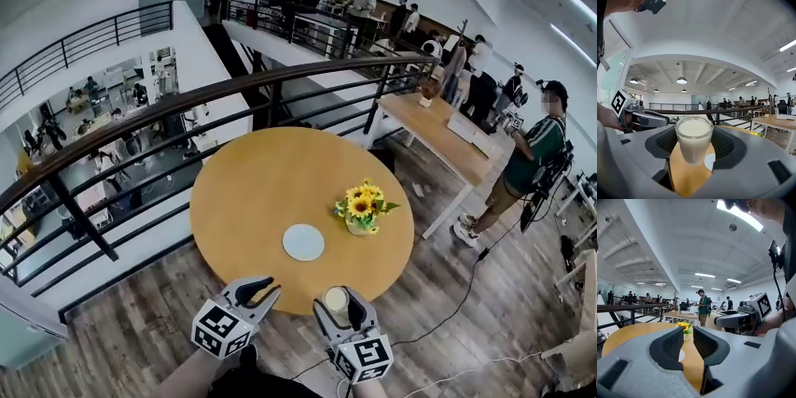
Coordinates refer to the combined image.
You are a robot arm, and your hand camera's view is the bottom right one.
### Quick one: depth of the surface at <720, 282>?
5.92 m

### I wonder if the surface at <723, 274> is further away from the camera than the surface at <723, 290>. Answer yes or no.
no

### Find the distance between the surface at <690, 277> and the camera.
5.16 m

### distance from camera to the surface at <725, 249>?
2.26 m

